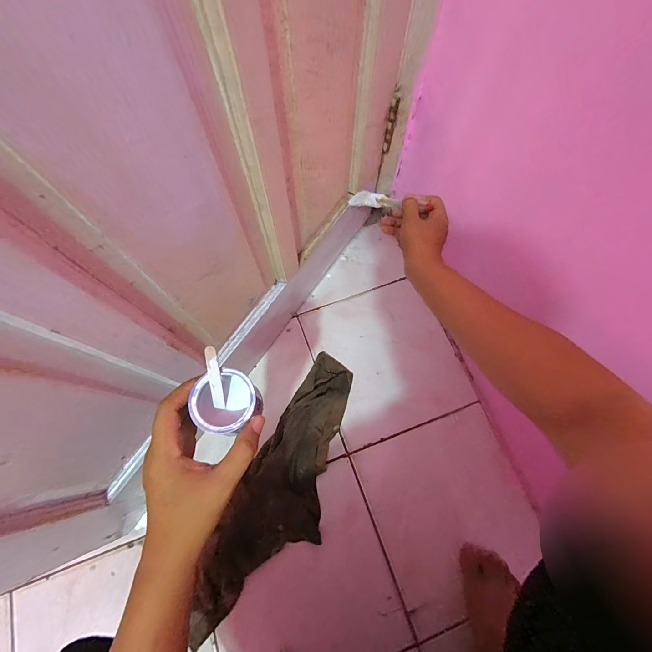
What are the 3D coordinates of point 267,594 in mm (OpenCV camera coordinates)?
(-97, 443, 520)

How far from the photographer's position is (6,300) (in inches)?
7.21

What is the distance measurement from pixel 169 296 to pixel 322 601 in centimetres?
54.2

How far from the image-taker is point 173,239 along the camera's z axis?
0.911 ft

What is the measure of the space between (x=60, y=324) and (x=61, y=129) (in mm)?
126

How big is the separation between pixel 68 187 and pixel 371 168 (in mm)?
523

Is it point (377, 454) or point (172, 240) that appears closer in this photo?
point (172, 240)

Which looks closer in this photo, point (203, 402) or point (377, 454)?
point (203, 402)

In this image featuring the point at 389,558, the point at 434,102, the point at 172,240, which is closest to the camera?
the point at 172,240

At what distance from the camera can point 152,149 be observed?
21.5 cm

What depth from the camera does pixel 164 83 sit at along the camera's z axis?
200mm

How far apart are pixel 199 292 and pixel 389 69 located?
411 millimetres

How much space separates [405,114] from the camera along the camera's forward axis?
53.8cm

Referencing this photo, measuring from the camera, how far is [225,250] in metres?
0.35

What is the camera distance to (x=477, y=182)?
45.3 centimetres

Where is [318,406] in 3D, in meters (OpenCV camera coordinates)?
(-0.015, 0.155, 0.604)

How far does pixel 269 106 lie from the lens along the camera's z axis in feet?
0.95

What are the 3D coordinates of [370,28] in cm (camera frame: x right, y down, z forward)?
(5.1, -33.9, 36.0)

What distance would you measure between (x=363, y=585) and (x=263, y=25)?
73.3cm

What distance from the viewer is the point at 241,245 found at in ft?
1.22

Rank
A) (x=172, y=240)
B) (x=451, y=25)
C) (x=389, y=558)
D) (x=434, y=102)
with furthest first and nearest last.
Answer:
(x=389, y=558) > (x=434, y=102) > (x=451, y=25) > (x=172, y=240)

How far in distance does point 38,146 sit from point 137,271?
0.11m

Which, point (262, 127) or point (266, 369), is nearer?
point (262, 127)
